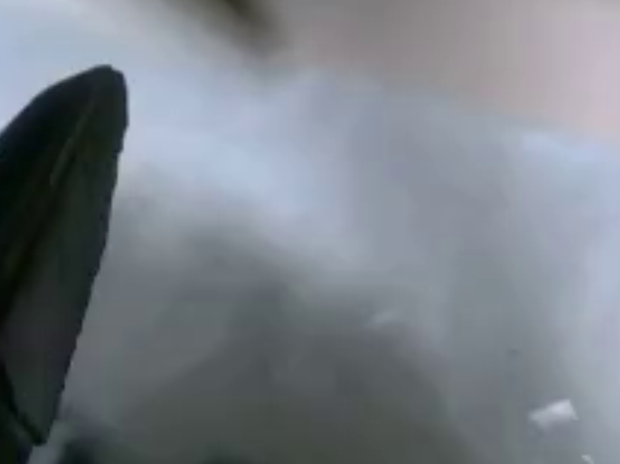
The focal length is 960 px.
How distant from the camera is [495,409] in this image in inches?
25.59

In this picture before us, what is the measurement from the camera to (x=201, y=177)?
2.305 feet

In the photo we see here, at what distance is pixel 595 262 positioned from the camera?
2.092 ft

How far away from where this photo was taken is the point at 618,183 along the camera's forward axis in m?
0.636

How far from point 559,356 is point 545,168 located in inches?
4.95

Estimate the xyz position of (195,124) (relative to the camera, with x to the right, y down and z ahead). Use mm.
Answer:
(-81, -78, 704)

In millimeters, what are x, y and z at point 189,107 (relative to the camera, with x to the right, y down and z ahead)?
(-85, -91, 706)

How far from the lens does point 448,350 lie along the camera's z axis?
659 mm

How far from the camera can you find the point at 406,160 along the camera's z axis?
669 mm

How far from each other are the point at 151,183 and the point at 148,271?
62mm

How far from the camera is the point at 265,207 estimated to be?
2.267ft

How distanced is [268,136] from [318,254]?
9.1 cm

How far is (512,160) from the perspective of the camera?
0.653 meters

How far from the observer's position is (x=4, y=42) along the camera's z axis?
0.738 m

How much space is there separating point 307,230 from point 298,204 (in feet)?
0.064

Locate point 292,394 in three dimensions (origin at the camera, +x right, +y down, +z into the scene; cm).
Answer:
(-1.0, 11.0, 68.4)
